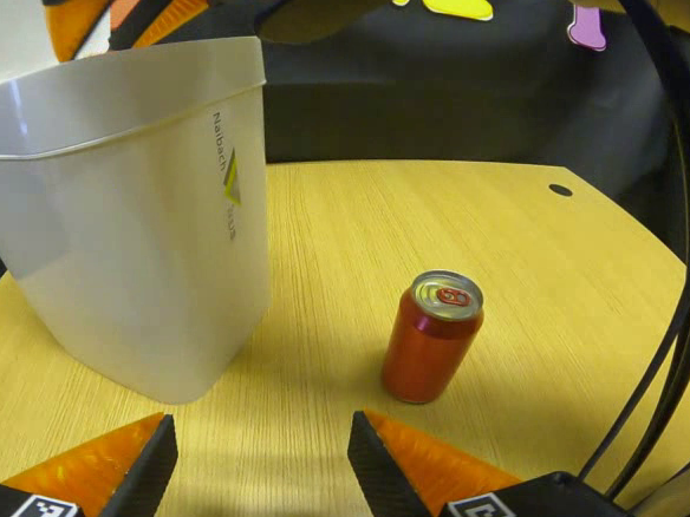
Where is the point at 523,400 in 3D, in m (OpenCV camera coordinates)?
(0.157, 0.131, 0.274)

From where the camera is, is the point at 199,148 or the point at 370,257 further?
the point at 370,257

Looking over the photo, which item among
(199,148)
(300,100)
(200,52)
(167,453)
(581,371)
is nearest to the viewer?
(167,453)

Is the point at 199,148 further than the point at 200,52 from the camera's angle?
Yes

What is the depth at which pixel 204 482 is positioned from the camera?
0.667 ft

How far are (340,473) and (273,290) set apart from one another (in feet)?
0.719

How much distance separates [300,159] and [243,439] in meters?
0.531

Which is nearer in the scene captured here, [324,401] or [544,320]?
[324,401]

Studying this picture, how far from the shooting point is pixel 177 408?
9.89 inches

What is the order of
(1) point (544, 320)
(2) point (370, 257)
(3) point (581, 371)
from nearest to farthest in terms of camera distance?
(3) point (581, 371) → (1) point (544, 320) → (2) point (370, 257)

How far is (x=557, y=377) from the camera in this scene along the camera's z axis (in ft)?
0.956

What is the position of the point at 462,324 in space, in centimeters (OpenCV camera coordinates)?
(7.4, 4.4, 22.2)

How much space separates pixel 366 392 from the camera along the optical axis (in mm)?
286

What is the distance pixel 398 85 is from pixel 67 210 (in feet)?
1.905

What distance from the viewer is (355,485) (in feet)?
0.707

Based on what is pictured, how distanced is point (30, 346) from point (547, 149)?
3.063 ft

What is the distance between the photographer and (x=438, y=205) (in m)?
0.550

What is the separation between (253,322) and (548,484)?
11.38 inches

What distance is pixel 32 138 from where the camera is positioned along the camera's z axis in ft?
0.361

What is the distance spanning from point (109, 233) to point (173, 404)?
0.177 meters

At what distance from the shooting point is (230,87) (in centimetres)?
19.4

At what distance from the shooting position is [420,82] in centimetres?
57.9

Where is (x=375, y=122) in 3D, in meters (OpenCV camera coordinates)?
(0.060, -0.266, 0.615)
